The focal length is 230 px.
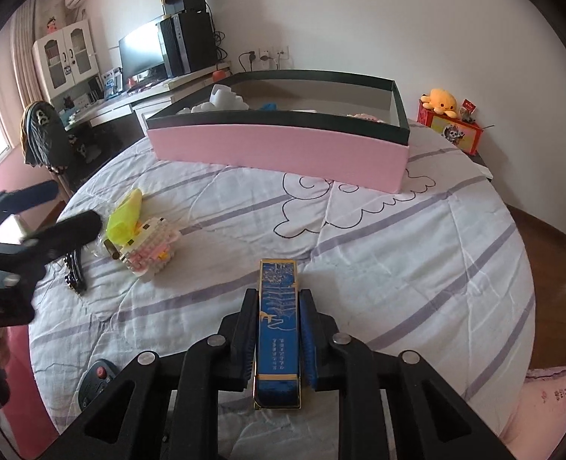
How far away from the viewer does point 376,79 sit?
288 millimetres

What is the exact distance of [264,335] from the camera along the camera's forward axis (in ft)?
0.286

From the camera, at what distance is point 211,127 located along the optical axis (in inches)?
7.79

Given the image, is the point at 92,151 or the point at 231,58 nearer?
the point at 231,58

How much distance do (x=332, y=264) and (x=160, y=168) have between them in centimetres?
22.1

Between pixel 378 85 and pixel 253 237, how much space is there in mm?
323

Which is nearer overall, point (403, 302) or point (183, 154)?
point (403, 302)

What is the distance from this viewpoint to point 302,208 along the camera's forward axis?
0.170 m

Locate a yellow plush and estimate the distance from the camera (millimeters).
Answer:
[444,101], 745 millimeters

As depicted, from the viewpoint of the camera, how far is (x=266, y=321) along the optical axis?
9.2 cm

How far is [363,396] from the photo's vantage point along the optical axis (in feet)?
0.153

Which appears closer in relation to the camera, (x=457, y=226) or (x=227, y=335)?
(x=227, y=335)

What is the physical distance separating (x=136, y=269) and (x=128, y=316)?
0.105ft

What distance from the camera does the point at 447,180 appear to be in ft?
0.606

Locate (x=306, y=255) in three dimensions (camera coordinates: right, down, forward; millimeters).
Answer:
(15, 16, 141)

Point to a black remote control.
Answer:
(96, 383)

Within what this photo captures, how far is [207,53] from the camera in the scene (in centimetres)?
94.9

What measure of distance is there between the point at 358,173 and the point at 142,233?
0.168m

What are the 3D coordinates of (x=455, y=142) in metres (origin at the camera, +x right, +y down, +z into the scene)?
(0.841, -0.434, 0.842)
